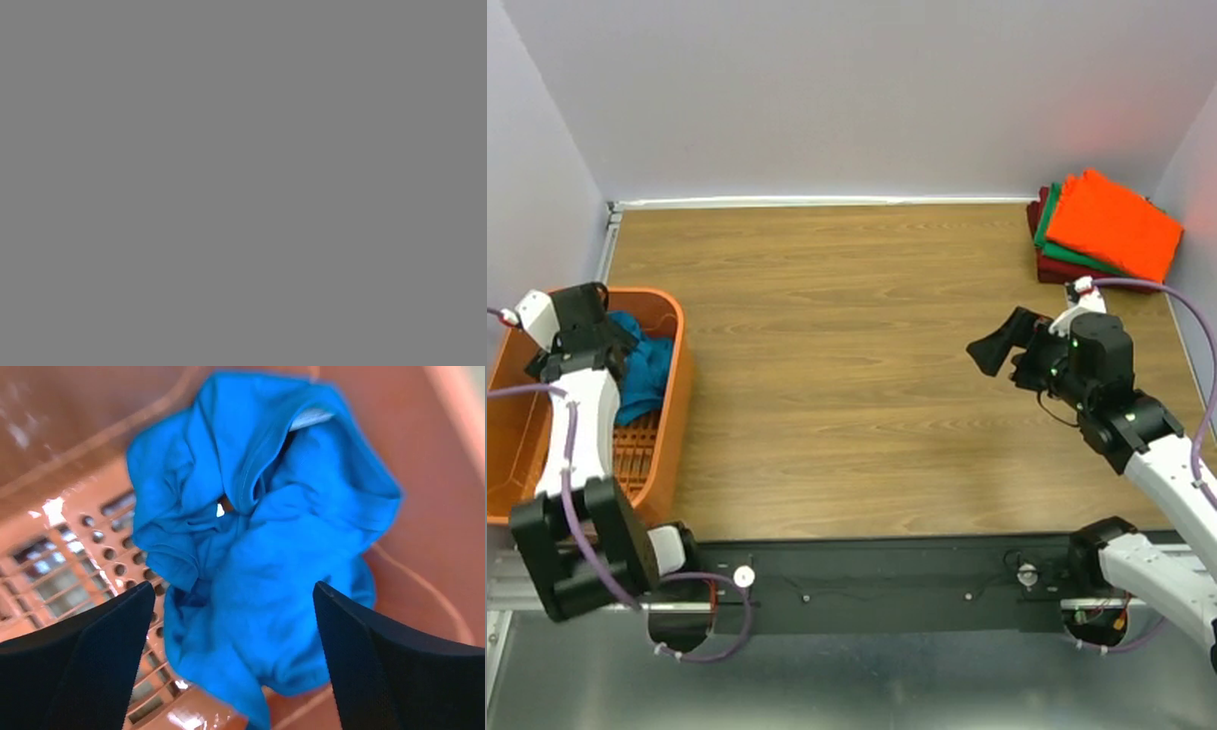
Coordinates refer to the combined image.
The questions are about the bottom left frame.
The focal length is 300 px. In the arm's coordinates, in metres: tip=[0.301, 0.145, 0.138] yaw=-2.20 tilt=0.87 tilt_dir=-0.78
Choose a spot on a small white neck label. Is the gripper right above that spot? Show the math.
Small white neck label: at (310, 419)
Spot straight below the gripper: (223, 580)
Gap right in the picture: about 0.048 m
Gap up in the picture: about 0.093 m
Picture right, in the arm's axes = (cos(yaw), sin(yaw)) = (cos(-2.20), sin(-2.20)) = (-0.589, -0.808)
Picture up, in the arm's axes = (-sin(yaw), cos(yaw)) = (0.808, -0.589)
Move = gap right * picture right + gap up * picture up = 0.048 * (-0.589, -0.808) + 0.093 * (0.808, -0.589) = (0.047, -0.094) m
Goal = tip + move = (0.301, 0.145) + (0.047, -0.094) = (0.348, 0.051) m
Distance to move = sqrt(0.047^2 + (-0.094)^2) = 0.105 m
Lined up (within 0.02 m)? 0.105 >= 0.02, so no
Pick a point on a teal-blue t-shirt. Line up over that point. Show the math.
Teal-blue t-shirt: at (265, 556)
Spot straight below the gripper: (223, 580)
Gap right in the picture: about 0.025 m
Gap up in the picture: about 0.015 m
Picture right, in the arm's axes = (cos(yaw), sin(yaw)) = (cos(-2.20), sin(-2.20)) = (-0.589, -0.808)
Picture up, in the arm's axes = (-sin(yaw), cos(yaw)) = (0.808, -0.589)
Move = gap right * picture right + gap up * picture up = 0.025 * (-0.589, -0.808) + 0.015 * (0.808, -0.589) = (-0.003, -0.029) m
Goal = tip + move = (0.301, 0.145) + (-0.003, -0.029) = (0.298, 0.116) m
Distance to move = sqrt((-0.003)^2 + (-0.029)^2) = 0.029 m
Lined up before moving (within 0.02 m)? 0.029 >= 0.02, so no
